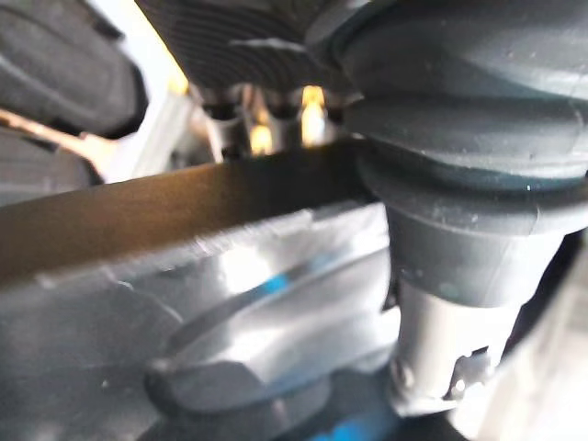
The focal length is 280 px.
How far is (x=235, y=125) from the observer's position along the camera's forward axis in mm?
121

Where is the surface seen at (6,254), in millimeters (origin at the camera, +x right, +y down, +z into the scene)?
(-80, 7, 74)

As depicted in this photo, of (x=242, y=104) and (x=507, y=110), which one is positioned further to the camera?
(x=242, y=104)

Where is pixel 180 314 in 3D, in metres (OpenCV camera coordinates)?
(-0.056, 0.039, 0.128)

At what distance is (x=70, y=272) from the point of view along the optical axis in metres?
0.077

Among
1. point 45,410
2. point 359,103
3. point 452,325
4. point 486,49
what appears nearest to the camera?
point 486,49

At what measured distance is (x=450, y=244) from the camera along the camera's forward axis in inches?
2.47

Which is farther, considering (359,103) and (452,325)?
(452,325)

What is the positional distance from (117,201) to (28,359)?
0.074 metres

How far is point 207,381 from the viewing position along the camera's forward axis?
0.494ft

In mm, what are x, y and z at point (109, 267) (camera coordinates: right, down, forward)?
(-55, 11, 79)

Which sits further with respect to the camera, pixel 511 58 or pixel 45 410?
pixel 45 410

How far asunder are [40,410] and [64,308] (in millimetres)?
59

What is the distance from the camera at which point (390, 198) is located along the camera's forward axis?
6.3 cm

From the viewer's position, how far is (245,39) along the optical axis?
6.9 cm

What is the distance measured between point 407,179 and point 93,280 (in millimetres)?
86

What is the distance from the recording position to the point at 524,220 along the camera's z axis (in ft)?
0.167

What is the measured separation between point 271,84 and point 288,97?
1.7cm

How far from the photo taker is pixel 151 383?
0.139m

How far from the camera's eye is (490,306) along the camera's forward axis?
7.9cm

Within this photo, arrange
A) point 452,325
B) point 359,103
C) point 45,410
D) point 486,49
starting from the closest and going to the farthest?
point 486,49 < point 359,103 < point 452,325 < point 45,410

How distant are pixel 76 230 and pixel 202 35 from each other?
0.069 metres

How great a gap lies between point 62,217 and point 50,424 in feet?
0.350
